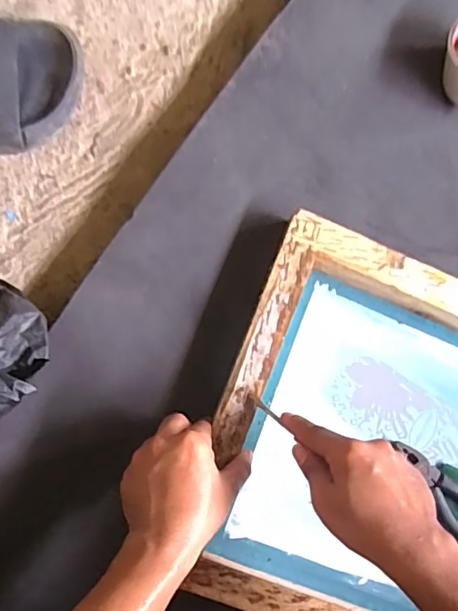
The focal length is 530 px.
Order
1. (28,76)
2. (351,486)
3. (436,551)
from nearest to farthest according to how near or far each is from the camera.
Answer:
1. (436,551)
2. (351,486)
3. (28,76)

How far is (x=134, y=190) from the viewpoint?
605 millimetres

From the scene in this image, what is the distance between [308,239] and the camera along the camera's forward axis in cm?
54.1

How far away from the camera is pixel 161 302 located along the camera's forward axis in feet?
1.763

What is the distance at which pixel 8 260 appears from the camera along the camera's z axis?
1.865 ft

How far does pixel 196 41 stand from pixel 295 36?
0.103 meters

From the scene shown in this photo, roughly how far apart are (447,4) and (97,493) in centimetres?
61.1

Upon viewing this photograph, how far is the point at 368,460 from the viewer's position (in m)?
0.385

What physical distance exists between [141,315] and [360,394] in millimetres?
234

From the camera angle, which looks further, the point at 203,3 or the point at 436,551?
the point at 203,3

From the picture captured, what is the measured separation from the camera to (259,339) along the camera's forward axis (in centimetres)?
51.3

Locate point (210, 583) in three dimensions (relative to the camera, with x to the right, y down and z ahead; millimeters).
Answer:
(-17, 259, 444)

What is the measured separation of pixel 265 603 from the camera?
0.442 meters

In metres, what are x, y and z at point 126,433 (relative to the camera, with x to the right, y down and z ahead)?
(-0.102, 0.133, 0.517)

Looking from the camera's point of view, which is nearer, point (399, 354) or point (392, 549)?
point (392, 549)

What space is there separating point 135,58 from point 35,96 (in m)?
0.111

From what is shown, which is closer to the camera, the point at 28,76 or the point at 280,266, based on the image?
the point at 280,266

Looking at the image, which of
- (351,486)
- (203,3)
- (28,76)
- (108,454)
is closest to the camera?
(351,486)

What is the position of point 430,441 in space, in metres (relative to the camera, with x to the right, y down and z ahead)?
(0.212, 0.148, 0.537)

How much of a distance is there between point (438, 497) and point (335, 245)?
271 millimetres

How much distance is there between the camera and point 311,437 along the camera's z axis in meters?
0.439

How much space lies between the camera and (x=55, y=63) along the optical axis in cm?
59.6

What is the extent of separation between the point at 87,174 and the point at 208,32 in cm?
19.4
